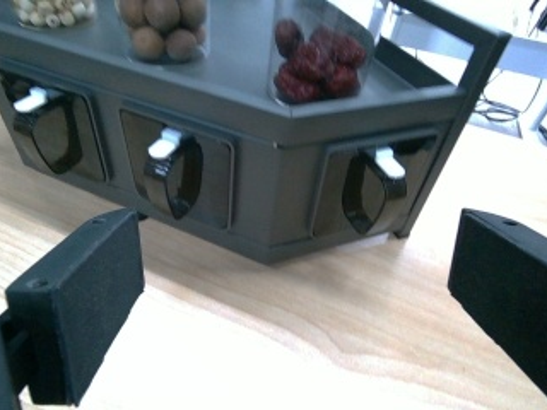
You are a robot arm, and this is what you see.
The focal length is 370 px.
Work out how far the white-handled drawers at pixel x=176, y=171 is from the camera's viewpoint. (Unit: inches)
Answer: ~8.8in
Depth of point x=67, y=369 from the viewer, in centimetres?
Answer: ~6.4cm
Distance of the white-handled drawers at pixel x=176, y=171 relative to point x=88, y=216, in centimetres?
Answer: ~12.2cm
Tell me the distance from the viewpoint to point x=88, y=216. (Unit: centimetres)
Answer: ~29.9cm
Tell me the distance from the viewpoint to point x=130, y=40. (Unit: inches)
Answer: ~9.6in
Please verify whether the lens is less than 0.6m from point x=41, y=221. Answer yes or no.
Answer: Yes
